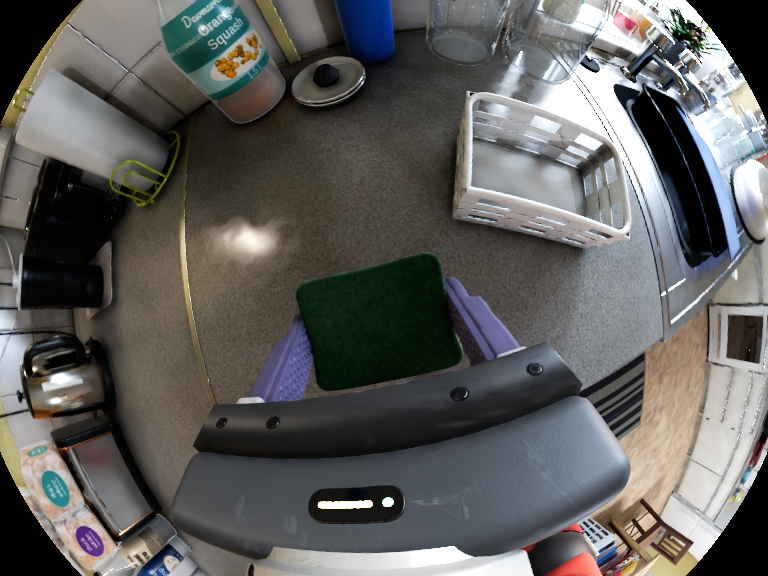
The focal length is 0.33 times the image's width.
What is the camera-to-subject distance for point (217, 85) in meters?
0.17

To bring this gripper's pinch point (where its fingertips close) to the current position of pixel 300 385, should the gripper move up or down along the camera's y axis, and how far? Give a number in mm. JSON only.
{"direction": "down", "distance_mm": 34}

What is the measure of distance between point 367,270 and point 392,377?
2.45 inches

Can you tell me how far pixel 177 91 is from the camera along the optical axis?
20.8 cm

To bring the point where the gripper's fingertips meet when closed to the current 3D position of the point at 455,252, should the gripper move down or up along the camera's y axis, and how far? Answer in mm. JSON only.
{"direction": "up", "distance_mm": 46}

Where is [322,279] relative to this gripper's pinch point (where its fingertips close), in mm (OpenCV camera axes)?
(-30, -18, -15)

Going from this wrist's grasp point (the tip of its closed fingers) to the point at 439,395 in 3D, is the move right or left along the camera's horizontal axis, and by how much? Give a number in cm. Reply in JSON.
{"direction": "right", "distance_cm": 1.8}

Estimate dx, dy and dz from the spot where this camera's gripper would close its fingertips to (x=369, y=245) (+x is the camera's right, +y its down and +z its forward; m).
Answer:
(-0.009, -0.053, 0.079)

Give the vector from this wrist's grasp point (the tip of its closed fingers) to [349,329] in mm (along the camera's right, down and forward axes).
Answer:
(-15, 10, -15)

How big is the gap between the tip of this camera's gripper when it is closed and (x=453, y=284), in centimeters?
4.9

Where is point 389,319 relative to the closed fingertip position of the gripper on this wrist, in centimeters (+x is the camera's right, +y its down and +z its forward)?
(0.8, 0.4, -1.5)

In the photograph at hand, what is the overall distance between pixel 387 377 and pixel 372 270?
0.06m

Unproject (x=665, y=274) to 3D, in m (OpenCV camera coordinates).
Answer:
(0.394, -0.019, 0.191)

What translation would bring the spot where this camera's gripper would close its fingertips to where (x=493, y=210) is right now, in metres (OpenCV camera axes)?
(0.091, -0.074, 0.027)

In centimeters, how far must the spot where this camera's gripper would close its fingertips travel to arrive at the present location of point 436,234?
11.0

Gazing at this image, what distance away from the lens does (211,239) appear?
0.816 ft

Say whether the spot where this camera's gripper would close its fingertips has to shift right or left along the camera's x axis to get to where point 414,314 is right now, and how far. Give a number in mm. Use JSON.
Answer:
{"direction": "right", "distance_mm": 21}

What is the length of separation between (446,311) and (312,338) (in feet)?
0.24

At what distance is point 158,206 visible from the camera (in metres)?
0.26

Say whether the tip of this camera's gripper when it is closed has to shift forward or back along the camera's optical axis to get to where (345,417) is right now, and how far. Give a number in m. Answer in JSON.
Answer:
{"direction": "back", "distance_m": 0.095}
